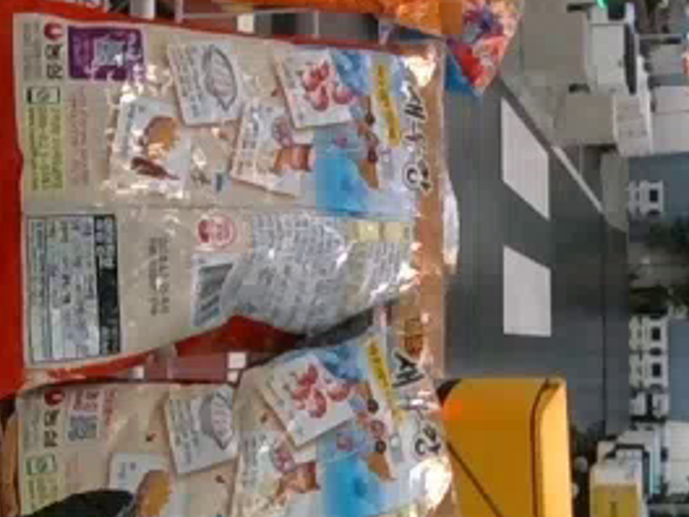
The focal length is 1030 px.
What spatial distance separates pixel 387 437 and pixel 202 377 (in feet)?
0.279

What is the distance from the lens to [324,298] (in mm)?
476

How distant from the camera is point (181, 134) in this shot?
45.4 cm

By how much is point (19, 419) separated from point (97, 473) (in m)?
0.040

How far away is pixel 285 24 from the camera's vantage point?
51.1 cm

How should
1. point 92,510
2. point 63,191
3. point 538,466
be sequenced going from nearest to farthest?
point 92,510 → point 63,191 → point 538,466

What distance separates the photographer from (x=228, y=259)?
45.4 cm

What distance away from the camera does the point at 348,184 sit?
477 mm

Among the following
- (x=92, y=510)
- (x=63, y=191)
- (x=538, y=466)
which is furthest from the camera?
(x=538, y=466)

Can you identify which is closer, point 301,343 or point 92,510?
point 92,510

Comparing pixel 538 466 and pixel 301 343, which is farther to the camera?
pixel 538 466

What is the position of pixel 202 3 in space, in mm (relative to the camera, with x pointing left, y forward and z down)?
(65, 499, -120)

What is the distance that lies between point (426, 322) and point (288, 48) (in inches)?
5.61

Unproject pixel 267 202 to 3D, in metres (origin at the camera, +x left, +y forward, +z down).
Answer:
(0.032, 0.461, -0.025)

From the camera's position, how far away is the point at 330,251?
47.0cm

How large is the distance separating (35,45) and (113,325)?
11.9 centimetres

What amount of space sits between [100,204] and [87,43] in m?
0.069

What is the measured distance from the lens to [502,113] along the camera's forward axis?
6229 mm

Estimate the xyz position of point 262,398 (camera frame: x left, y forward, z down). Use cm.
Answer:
(3.3, 45.0, 5.9)

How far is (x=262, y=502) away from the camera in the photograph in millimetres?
440

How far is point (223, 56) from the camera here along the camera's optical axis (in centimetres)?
46.9

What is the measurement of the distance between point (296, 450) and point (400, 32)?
22.0cm
